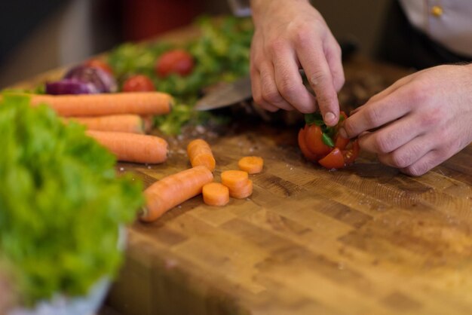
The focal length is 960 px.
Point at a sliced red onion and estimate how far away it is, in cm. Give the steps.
Location: (70, 87)
Edge pixels: (46, 87), (96, 88)
Size in pixels = √((96 - 46)² + (88 - 87)²) = 50 px
Real size ≈ 6.1 cm
Depth = focal length · real size / size in pixels = 960 · 6.1 / 50 = 117.1 cm
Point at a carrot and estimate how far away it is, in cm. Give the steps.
Location: (107, 104)
Edge pixels: (32, 102), (170, 104)
Size in pixels = √((170 - 32)² + (104 - 102)²) = 138 px
Real size ≈ 16.2 cm
Depth = focal length · real size / size in pixels = 960 · 16.2 / 138 = 112.7 cm
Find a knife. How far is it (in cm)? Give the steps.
Location: (245, 87)
Edge pixels: (194, 107), (355, 48)
Size in pixels = √((355 - 194)² + (107 - 48)²) = 171 px
Real size ≈ 20.6 cm
Depth = focal length · real size / size in pixels = 960 · 20.6 / 171 = 115.6 cm
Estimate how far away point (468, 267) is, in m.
0.881
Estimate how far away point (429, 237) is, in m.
0.918
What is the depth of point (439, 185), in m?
1.002
